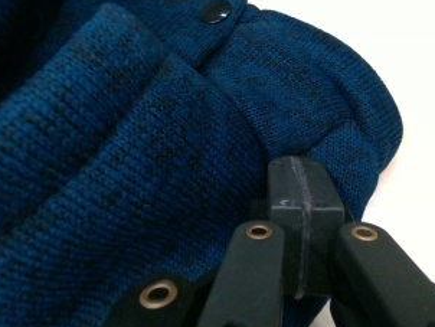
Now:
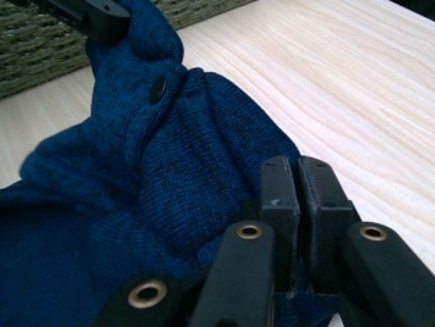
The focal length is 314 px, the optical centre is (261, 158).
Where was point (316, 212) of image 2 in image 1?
on the gripper
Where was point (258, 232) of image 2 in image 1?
on the gripper
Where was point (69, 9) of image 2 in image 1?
moved
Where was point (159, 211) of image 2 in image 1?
moved
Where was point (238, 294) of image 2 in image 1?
on the gripper
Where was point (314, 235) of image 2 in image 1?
on the gripper
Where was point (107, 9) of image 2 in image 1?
moved
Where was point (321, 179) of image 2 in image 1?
on the gripper
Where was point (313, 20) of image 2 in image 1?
out of view
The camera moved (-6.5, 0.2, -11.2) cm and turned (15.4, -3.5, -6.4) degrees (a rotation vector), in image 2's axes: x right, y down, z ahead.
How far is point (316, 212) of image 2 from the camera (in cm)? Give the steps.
Same point in image 1: it moves with the camera, so can't triangulate
Estimated depth: about 7.4 cm
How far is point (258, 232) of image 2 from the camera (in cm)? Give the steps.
Same point in image 1: it moves with the camera, so can't triangulate
Estimated depth: about 6.6 cm
